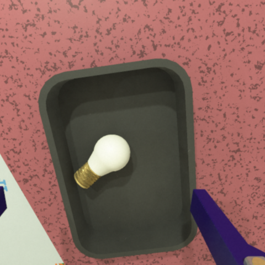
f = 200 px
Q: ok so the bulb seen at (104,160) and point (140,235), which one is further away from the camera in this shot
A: point (140,235)
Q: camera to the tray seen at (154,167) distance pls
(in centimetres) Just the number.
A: 18.1
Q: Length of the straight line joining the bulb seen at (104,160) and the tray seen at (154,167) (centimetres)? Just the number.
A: 5.4
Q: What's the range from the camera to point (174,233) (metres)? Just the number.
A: 0.185
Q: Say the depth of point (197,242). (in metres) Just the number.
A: 0.212
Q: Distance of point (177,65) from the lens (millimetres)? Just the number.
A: 132
